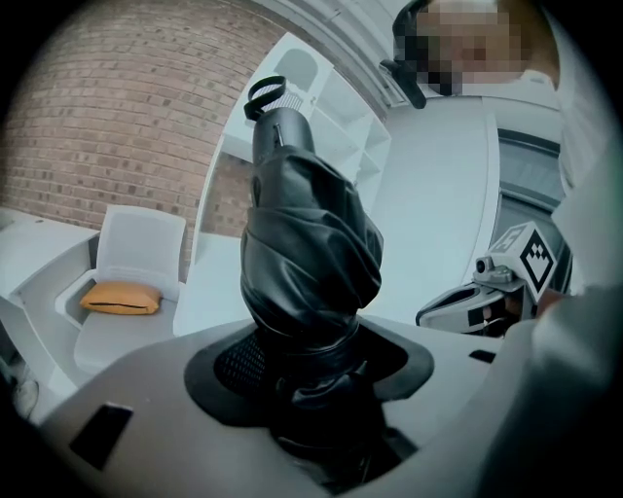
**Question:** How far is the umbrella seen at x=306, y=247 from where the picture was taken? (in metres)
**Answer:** 0.072

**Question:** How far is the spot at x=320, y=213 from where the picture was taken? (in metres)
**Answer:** 0.073

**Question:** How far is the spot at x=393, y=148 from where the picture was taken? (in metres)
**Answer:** 1.214

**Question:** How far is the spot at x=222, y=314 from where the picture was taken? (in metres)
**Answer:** 0.332

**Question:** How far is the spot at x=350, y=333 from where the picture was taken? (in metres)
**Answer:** 0.085

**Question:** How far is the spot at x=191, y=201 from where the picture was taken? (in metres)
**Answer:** 0.623

